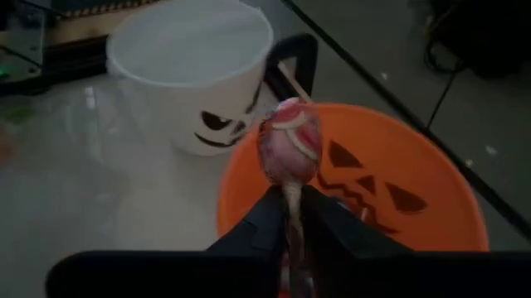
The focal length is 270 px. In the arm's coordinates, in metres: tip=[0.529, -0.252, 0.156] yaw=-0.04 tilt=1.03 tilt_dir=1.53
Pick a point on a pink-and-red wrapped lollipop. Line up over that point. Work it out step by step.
Pink-and-red wrapped lollipop: pixel (289, 138)
Where the gripper would land: (293, 195)
Error right in the image ≈ -0.002 m
Error up in the image ≈ 0.009 m
Image right, in the arm's axes = (cos(yaw), sin(yaw)) = (cos(-0.04), sin(-0.04)) = (0.999, -0.040)
Image up, in the arm's axes = (-sin(yaw), cos(yaw)) = (0.040, 0.999)
Move = error right × image right + error up × image up = -0.002 × (0.999, -0.040) + 0.009 × (0.040, 0.999) = (-0.002, 0.009) m
Target = tip + move = (0.529, -0.252) + (-0.002, 0.009) = (0.527, -0.243) m
Length of the move = √((-0.002)² + 0.009²) = 0.009 m
Lined up already (within 0.02 m)? 0.009 < 0.02, so yes
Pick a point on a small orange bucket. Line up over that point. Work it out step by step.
Small orange bucket: pixel (390, 186)
Where the gripper would land: (293, 195)
Error right in the image ≈ 0.084 m
Error up in the image ≈ 0.054 m
Image right, in the arm's axes = (cos(yaw), sin(yaw)) = (cos(-0.04), sin(-0.04)) = (0.999, -0.040)
Image up, in the arm's axes = (-sin(yaw), cos(yaw)) = (0.040, 0.999)
Move = error right × image right + error up × image up = 0.084 × (0.999, -0.040) + 0.054 × (0.040, 0.999) = (0.086, 0.051) m
Target = tip + move = (0.529, -0.252) + (0.086, 0.051) = (0.615, -0.201) m
Length of the move = √(0.086² + 0.051²) = 0.100 m
Lined up already (within 0.02 m)? 0.100 ≥ 0.02, so no
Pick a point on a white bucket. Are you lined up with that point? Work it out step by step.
White bucket: pixel (197, 61)
Where the gripper would land: (293, 195)
Error right in the image ≈ -0.092 m
Error up in the image ≈ 0.215 m
Image right, in the arm's axes = (cos(yaw), sin(yaw)) = (cos(-0.04), sin(-0.04)) = (0.999, -0.040)
Image up, in the arm's axes = (-sin(yaw), cos(yaw)) = (0.040, 0.999)
Move = error right × image right + error up × image up = -0.092 × (0.999, -0.040) + 0.215 × (0.040, 0.999) = (-0.083, 0.218) m
Target = tip + move = (0.529, -0.252) + (-0.083, 0.218) = (0.446, -0.034) m
Length of the move = √((-0.083)² + 0.218²) = 0.233 m
Lined up (within 0.02 m)? 0.233 ≥ 0.02, so no
